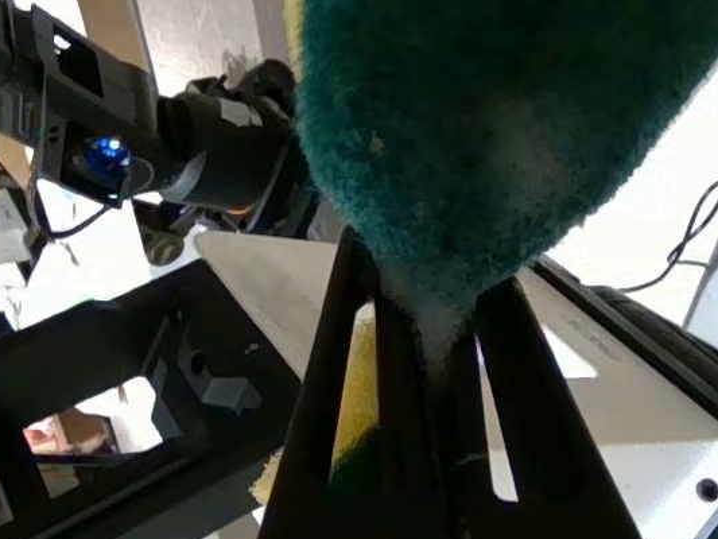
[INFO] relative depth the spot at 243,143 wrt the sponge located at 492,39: 56.5 cm
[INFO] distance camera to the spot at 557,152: 9.2 cm
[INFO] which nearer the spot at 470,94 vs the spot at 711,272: the spot at 470,94
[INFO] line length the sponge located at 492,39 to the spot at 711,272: 116.6 cm
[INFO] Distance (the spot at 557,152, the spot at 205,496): 21.8 cm
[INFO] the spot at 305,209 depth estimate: 68.5 cm
